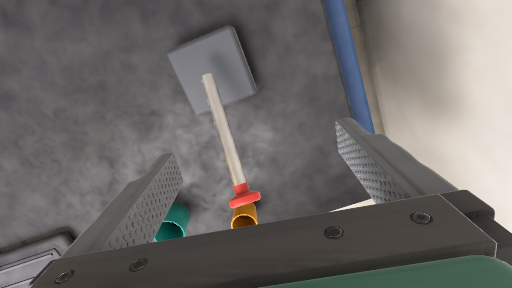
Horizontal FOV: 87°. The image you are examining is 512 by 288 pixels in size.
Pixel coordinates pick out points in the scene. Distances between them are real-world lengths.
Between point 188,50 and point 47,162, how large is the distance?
40.1cm

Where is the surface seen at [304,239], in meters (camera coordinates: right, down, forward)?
(0.012, 0.023, 0.066)

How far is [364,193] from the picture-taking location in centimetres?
59.6

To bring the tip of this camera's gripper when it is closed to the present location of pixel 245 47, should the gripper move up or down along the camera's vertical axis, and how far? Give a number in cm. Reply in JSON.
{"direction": "up", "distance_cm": 18.1}

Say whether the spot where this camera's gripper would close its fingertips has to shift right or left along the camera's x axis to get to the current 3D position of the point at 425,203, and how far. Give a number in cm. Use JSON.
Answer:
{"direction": "right", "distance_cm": 4.3}

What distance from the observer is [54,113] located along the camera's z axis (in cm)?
53.2

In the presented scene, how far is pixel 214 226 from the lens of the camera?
627mm

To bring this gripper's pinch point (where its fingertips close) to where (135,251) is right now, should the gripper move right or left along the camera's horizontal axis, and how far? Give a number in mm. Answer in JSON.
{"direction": "left", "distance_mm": 34}

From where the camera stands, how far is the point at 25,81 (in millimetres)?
510

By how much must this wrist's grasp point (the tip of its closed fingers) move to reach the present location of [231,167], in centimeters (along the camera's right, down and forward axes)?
(-3.4, 2.7, 18.9)

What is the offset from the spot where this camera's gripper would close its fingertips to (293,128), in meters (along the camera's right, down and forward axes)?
(0.075, -0.037, 0.357)

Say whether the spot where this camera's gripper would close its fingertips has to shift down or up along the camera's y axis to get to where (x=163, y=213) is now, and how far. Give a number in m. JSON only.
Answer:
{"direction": "down", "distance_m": 0.034}

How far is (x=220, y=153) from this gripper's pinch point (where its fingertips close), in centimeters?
38.4

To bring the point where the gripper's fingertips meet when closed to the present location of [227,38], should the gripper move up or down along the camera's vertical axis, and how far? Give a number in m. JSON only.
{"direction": "up", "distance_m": 0.177}

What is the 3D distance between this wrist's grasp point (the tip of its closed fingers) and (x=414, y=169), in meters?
0.103

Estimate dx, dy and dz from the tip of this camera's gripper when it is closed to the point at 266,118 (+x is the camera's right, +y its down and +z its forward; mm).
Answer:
(21, -56, 350)

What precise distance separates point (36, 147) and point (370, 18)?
122.1cm

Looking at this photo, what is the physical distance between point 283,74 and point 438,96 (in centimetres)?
63.1

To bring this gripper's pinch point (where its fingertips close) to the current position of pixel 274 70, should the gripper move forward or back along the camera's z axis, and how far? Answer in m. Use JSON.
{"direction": "forward", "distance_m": 0.318}

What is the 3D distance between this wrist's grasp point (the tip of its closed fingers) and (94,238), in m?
0.107
